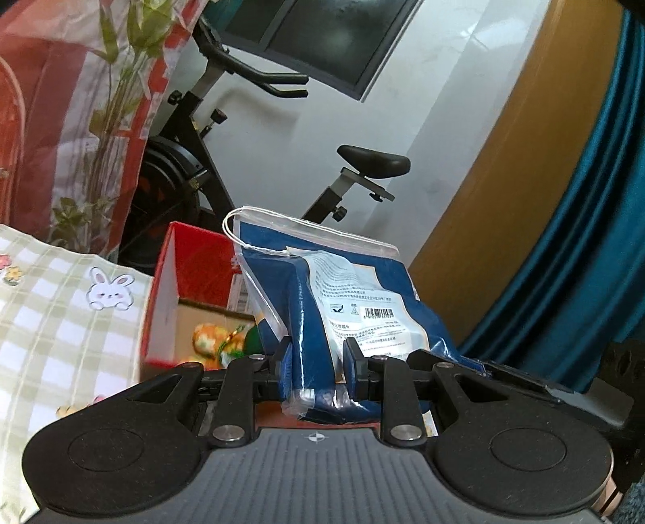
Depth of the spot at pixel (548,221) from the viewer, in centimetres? 69.8 cm.
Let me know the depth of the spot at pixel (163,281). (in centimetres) 27.6 cm.
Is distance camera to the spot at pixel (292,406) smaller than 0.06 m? No.
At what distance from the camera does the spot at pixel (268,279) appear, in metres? 0.180 m.
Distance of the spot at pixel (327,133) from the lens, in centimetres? 116.1 cm.
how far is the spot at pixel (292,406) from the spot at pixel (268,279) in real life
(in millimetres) 77 mm.
